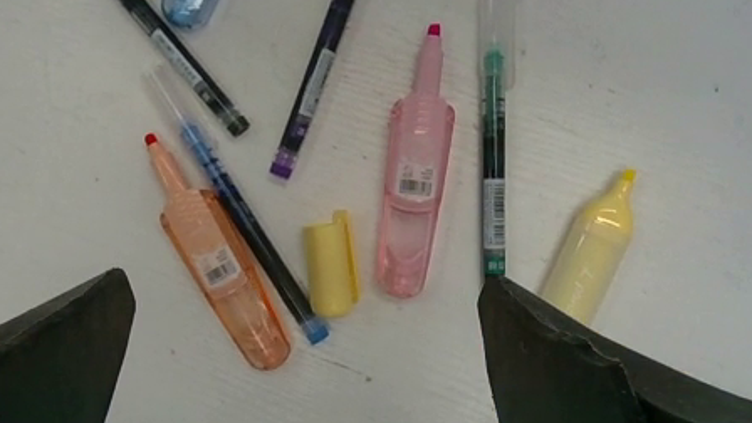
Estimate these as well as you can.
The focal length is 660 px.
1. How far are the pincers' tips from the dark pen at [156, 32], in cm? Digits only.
18.4
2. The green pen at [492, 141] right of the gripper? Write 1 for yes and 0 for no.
1
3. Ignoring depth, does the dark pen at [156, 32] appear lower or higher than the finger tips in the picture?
higher
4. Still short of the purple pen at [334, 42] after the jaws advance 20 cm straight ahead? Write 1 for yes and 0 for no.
0
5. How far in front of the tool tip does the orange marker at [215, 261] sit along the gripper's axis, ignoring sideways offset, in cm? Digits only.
8.4
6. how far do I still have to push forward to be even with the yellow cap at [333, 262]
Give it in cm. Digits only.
7.8
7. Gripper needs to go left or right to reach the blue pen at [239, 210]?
left
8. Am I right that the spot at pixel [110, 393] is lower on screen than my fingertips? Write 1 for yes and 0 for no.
1
